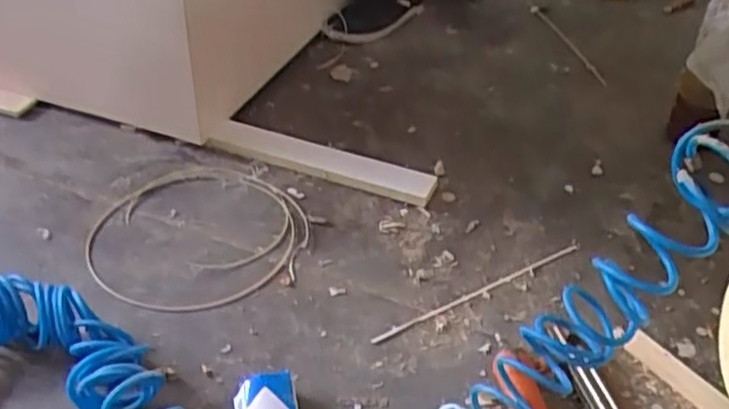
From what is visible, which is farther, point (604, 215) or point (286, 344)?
point (604, 215)

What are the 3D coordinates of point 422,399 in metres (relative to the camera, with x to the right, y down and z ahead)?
(0.064, 0.217, 0.808)

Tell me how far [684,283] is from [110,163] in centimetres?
88.0

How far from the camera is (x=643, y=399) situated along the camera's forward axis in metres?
0.834

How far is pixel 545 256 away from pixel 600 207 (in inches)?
7.27

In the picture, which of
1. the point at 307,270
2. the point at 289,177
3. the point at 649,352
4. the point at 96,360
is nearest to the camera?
the point at 96,360

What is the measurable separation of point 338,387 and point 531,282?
12.55 inches

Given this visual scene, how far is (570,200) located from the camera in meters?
1.123

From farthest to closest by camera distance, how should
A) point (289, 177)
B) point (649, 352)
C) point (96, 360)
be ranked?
point (289, 177), point (649, 352), point (96, 360)

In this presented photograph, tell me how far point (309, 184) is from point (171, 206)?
209 millimetres

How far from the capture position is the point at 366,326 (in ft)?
3.012

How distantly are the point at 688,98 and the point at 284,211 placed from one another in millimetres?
638

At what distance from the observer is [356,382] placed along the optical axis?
0.846m

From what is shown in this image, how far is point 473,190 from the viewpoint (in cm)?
114.5

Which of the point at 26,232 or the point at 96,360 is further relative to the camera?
the point at 26,232

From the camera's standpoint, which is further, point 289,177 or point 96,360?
point 289,177

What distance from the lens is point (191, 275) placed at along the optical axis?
3.180 feet

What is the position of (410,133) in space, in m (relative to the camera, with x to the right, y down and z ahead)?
(0.076, -0.117, 1.203)

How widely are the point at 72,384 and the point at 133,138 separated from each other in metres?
0.522

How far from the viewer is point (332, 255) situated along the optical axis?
1.005 m

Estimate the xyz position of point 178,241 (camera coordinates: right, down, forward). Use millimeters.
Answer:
(-262, 52, 1029)

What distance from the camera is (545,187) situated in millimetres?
1121

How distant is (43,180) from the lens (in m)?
1.112
